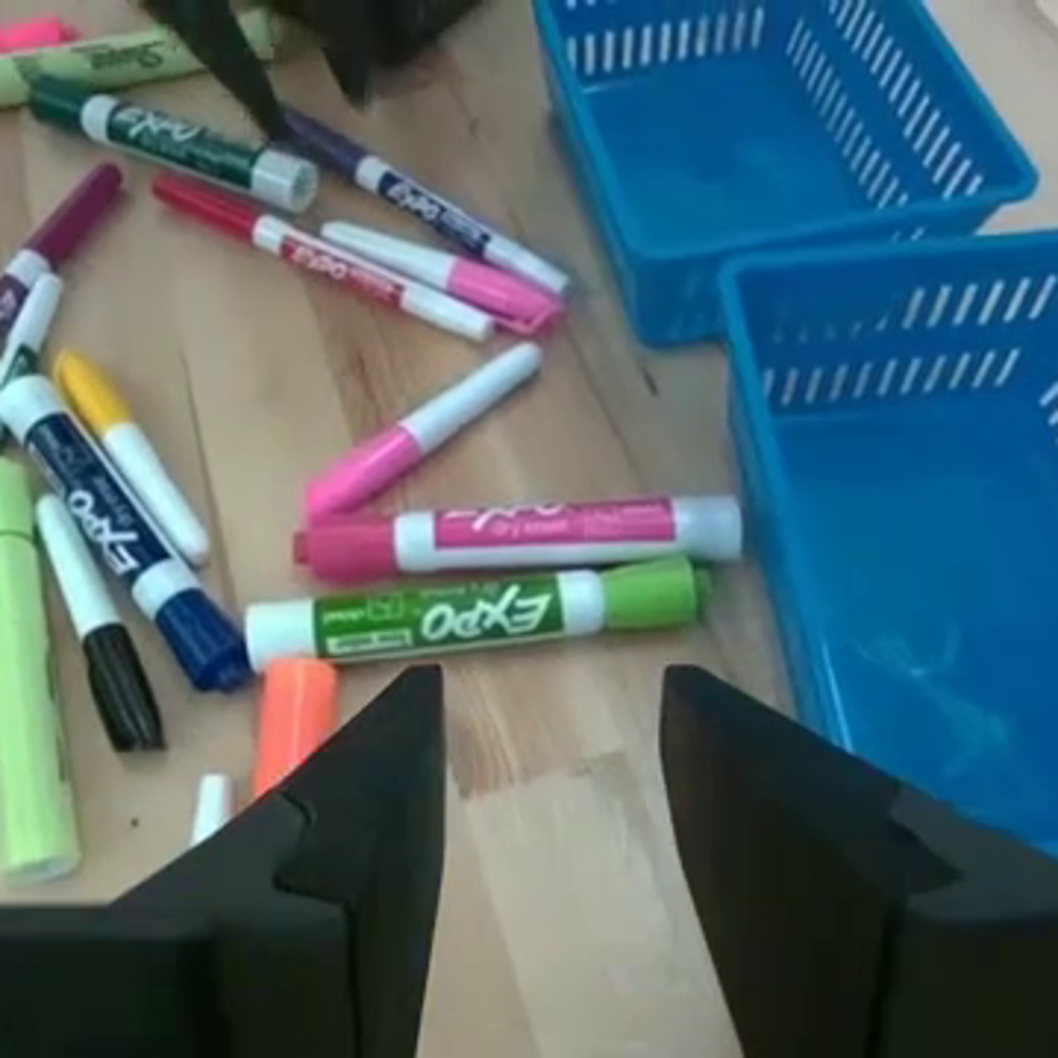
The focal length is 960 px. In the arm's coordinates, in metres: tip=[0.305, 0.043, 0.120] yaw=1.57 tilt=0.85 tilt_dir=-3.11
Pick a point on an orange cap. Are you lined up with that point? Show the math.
Orange cap: at (298, 680)
Spot straight below the gripper: (530, 879)
Offset right in the image ≈ -0.058 m
Offset up in the image ≈ 0.047 m
Image right, in the arm's axes = (cos(yaw), sin(yaw)) = (cos(1.57), sin(1.57)) = (0.001, 1.000)
Image up, in the arm's axes = (-sin(yaw), cos(yaw)) = (-1.000, 0.001)
Move = offset right · image right + offset up · image up = -0.058 · (0.001, 1.000) + 0.047 · (-1.000, 0.001) = (-0.047, -0.058) m
Target = tip + move = (0.305, 0.043) + (-0.047, -0.058) = (0.258, -0.015) m
Distance to move = √((-0.047)² + (-0.058)²) = 0.075 m
Lined up (within 0.02 m)? 0.075 ≥ 0.02, so no
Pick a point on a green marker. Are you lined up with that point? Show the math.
Green marker: at (506, 612)
Spot straight below the gripper: (530, 879)
Offset right in the image ≈ -0.005 m
Offset up in the image ≈ 0.064 m
Image right, in the arm's axes = (cos(yaw), sin(yaw)) = (cos(1.57), sin(1.57)) = (0.001, 1.000)
Image up, in the arm's axes = (-sin(yaw), cos(yaw)) = (-1.000, 0.001)
Move = offset right · image right + offset up · image up = -0.005 · (0.001, 1.000) + 0.064 · (-1.000, 0.001) = (-0.064, -0.005) m
Target = tip + move = (0.305, 0.043) + (-0.064, -0.005) = (0.241, 0.038) m
Distance to move = √((-0.064)² + (-0.005)²) = 0.064 m
Lined up (within 0.02 m)? 0.064 ≥ 0.02, so no
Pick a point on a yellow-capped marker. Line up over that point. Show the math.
Yellow-capped marker: at (95, 401)
Spot straight below the gripper: (530, 879)
Offset right in the image ≈ -0.128 m
Offset up in the image ≈ 0.138 m
Image right, in the arm's axes = (cos(yaw), sin(yaw)) = (cos(1.57), sin(1.57)) = (0.001, 1.000)
Image up, in the arm's axes = (-sin(yaw), cos(yaw)) = (-1.000, 0.001)
Move = offset right · image right + offset up · image up = -0.128 · (0.001, 1.000) + 0.138 · (-1.000, 0.001) = (-0.138, -0.128) m
Target = tip + move = (0.305, 0.043) + (-0.138, -0.128) = (0.167, -0.085) m
Distance to move = √((-0.138)² + (-0.128)²) = 0.188 m
Lined up before the move (within 0.02 m)? 0.188 ≥ 0.02, so no
